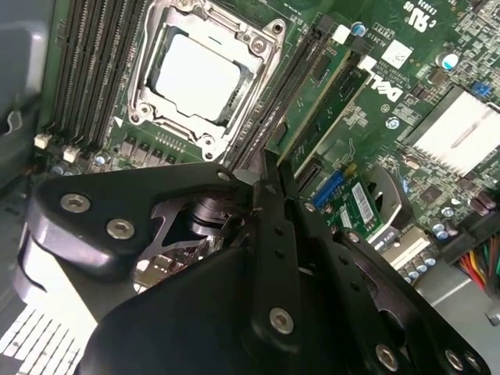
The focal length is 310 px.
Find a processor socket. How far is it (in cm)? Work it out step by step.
Position in the image: (205, 66)
Edges: (136, 63), (260, 94)
Apparent span = √((260 − 136)² + (94 − 63)²) = 128 px
Actual span ≈ 7.8 cm
Distance = focal length × actual span / apparent span = 310 × 7.8 / 128 = 18.9 cm
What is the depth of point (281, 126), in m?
0.20
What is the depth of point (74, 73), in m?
0.20
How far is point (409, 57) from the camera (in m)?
0.18
